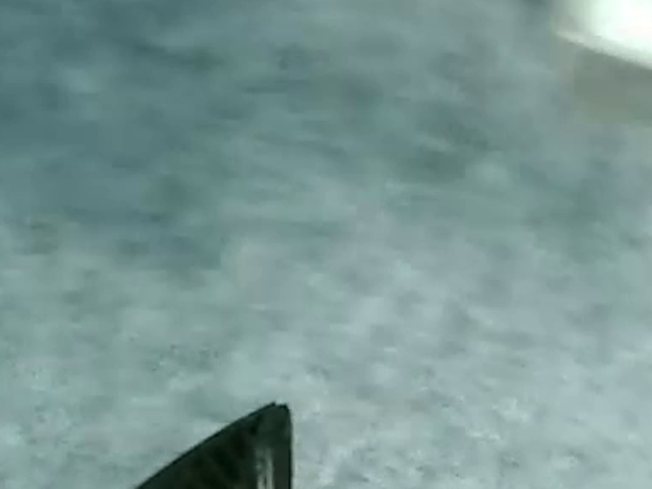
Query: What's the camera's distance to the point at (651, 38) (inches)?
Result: 4.1 inches
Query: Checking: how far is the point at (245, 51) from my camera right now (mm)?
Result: 129 millimeters
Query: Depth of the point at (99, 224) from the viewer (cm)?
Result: 14.1 centimeters
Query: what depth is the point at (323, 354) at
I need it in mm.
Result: 149 millimeters
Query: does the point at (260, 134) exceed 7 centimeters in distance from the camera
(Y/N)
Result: Y
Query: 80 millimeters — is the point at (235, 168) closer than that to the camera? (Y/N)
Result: N
